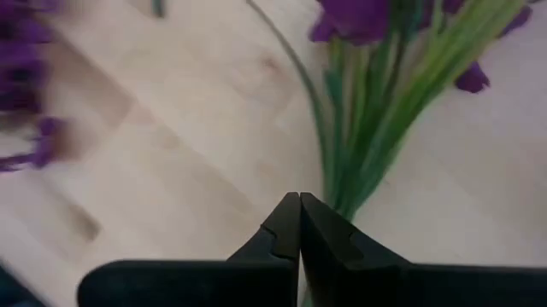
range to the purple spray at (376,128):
0.152 meters
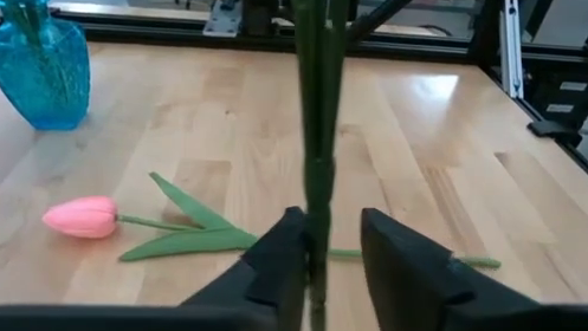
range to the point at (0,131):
0.380 meters
